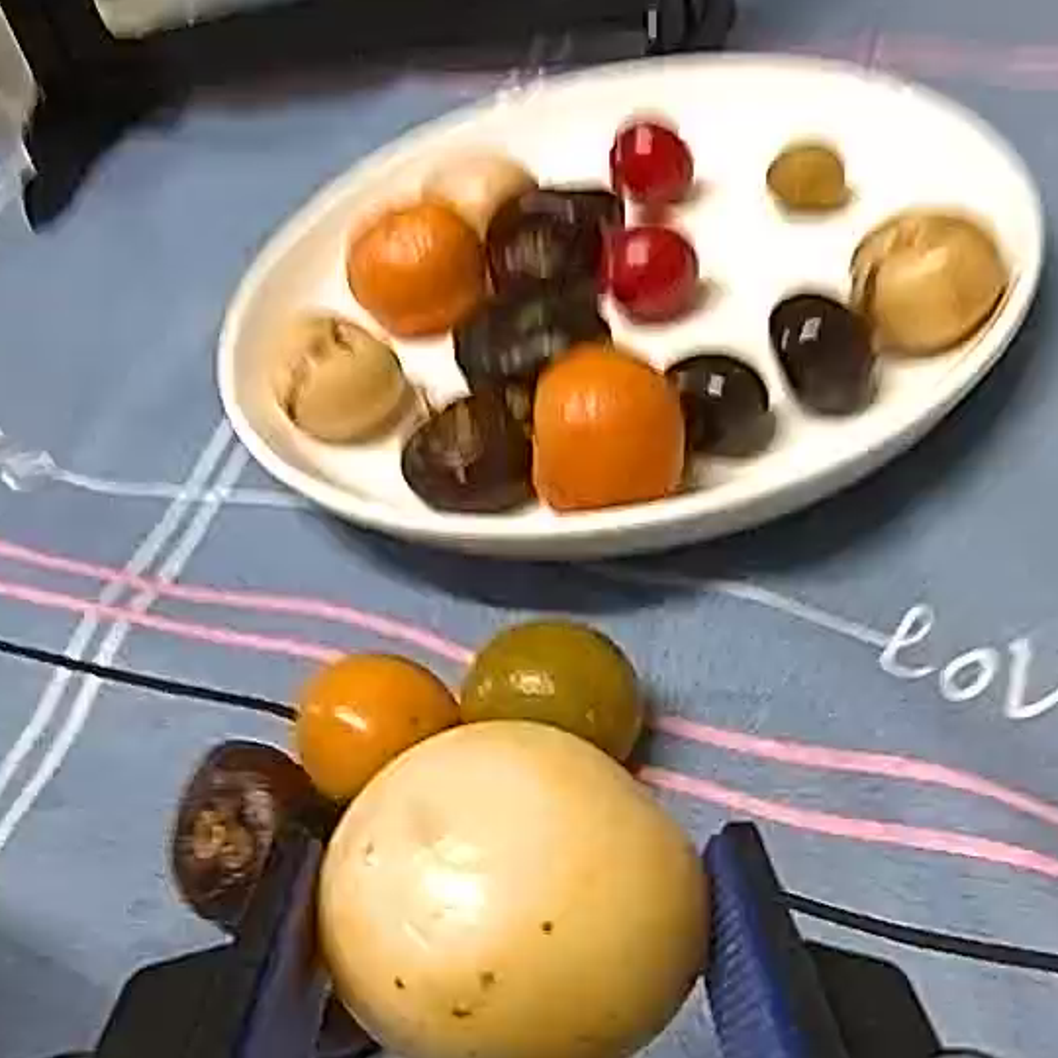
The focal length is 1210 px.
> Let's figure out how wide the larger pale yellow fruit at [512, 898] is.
About 3.9 centimetres.
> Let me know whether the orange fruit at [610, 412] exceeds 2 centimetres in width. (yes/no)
Yes.
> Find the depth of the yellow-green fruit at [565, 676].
About 25.4 centimetres.
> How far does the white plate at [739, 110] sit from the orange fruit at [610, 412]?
About 20.3 centimetres.
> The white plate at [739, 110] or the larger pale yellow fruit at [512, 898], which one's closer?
The larger pale yellow fruit.
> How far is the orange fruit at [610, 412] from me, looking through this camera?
About 28.4 centimetres.
